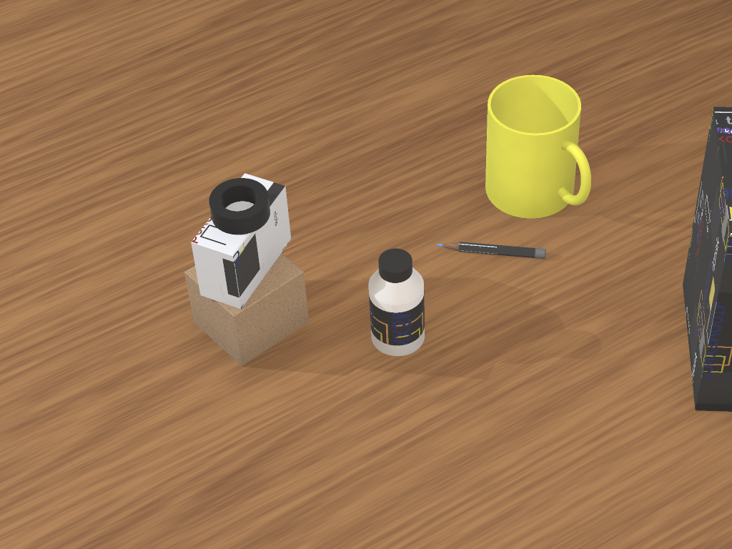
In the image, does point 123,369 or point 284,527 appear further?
point 123,369

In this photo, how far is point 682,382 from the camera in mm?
1329

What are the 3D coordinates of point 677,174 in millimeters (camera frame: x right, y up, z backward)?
(318, 102, -1514)

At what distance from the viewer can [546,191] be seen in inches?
57.25

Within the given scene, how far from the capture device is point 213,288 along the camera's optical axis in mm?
1312

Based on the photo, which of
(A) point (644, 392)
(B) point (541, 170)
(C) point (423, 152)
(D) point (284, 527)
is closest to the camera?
(D) point (284, 527)

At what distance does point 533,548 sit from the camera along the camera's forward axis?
3.990 feet

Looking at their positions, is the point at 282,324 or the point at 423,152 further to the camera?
the point at 423,152

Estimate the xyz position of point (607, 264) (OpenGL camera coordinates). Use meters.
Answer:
(0.233, 0.009, -1.432)

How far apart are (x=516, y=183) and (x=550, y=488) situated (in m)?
0.333

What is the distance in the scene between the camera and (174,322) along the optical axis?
1.402 m

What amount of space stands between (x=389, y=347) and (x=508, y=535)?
0.220m

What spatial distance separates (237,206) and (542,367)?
1.025 feet

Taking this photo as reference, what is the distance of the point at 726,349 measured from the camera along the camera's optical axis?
124.4 centimetres

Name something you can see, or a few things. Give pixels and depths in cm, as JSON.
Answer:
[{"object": "box", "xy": [241, 254], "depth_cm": 128.0}, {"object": "pencil", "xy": [497, 249], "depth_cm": 144.0}]

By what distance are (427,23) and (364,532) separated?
693 mm

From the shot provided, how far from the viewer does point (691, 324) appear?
1.342 metres

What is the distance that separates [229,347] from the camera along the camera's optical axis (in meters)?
1.362
